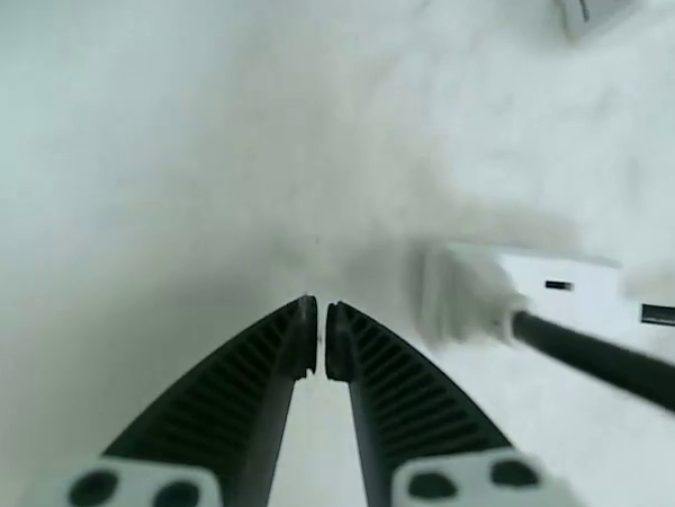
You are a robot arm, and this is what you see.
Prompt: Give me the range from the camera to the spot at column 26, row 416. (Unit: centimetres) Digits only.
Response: 15.7

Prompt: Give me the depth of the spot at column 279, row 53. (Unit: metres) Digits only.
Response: 0.161

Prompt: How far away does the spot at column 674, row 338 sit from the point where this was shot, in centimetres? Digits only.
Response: 15.3

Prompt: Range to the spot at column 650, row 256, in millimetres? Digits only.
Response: 155

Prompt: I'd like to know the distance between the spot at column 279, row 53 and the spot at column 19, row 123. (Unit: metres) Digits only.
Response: 0.085

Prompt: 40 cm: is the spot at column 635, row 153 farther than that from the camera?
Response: no

